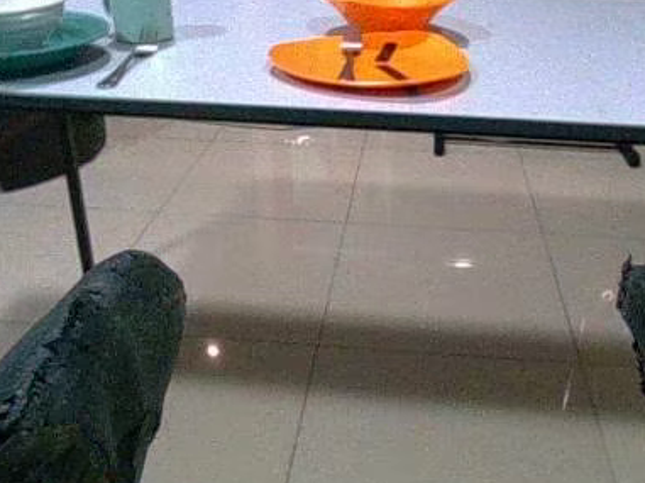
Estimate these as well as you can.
> What distance separates point x=469, y=131 from the camera?
(A) 15.5 inches
(B) 25.0 inches
(C) 40.3 inches
B
> Which is closer: point x=75, y=322, point x=237, y=105?
(A) point x=237, y=105
(B) point x=75, y=322
B
> Can you see whether point x=78, y=341 or point x=498, y=75 is farther from the camera?
(A) point x=498, y=75
(B) point x=78, y=341
A
> depth of point x=290, y=75
(A) 28.2 inches
(B) 17.5 inches
A
> Depth estimate for point x=363, y=5, please.
(A) 47.3 inches
(B) 30.9 inches
B
> How distant is point x=469, y=131 from point x=498, y=75?
(A) 9.8 inches
(B) 18.4 inches
(C) 5.3 inches
(D) 2.8 inches
C
